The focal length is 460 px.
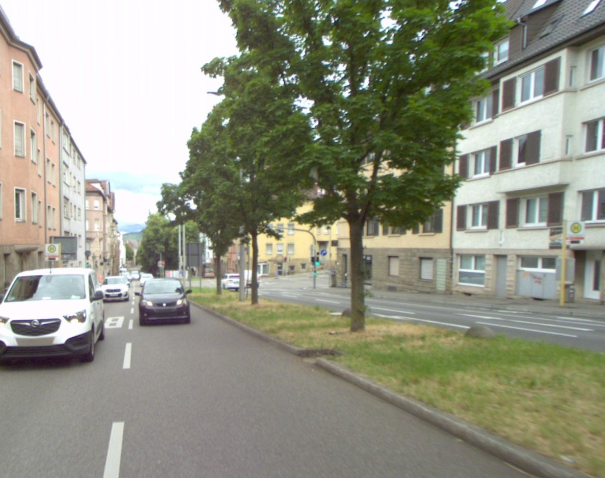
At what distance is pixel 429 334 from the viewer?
11538 millimetres

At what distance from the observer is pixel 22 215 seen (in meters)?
19.2

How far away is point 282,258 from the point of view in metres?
79.8

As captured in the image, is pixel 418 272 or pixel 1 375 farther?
pixel 418 272

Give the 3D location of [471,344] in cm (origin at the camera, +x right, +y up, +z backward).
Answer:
(285, -197, -969)

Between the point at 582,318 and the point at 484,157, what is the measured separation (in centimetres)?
1280

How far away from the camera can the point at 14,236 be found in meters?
18.4

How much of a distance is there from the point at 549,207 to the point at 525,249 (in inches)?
84.2

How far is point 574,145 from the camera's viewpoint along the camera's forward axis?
25370 millimetres

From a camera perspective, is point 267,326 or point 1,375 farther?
point 267,326

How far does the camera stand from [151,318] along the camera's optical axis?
13.2 metres

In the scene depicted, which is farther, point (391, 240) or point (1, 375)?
point (391, 240)

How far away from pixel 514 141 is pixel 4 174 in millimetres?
24467

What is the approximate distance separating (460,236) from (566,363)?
2408 centimetres

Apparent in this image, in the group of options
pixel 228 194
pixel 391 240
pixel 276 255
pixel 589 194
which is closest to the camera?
pixel 228 194

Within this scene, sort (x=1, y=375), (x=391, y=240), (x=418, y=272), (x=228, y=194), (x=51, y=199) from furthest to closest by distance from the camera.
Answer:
(x=391, y=240)
(x=418, y=272)
(x=51, y=199)
(x=228, y=194)
(x=1, y=375)

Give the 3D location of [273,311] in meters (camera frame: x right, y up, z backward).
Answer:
(-1.17, -2.56, -16.56)

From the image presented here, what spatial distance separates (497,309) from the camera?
23.7 meters

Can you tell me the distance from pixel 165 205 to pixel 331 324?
14799 millimetres

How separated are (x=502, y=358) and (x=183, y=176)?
882 inches

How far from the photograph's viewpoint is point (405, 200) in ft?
30.9

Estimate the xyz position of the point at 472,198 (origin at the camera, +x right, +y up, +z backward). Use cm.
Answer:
(887, 214, -3110)

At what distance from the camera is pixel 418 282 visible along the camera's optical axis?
3547 centimetres
